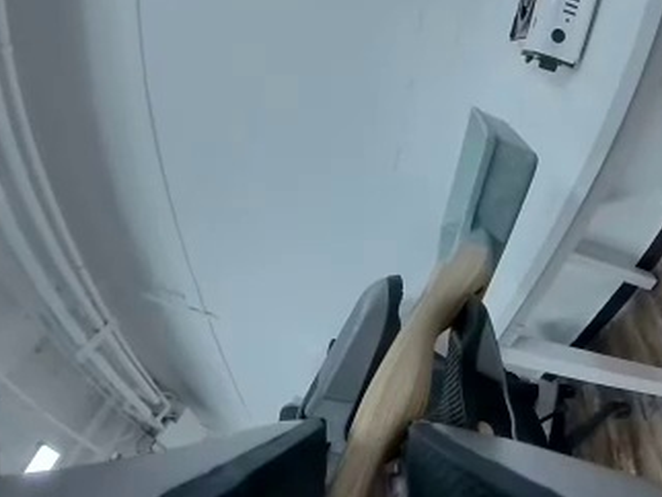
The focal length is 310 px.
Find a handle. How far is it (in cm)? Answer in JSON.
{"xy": [393, 403], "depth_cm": 10.8}
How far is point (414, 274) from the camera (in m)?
1.309
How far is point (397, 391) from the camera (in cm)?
11.0
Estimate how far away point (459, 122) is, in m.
0.888
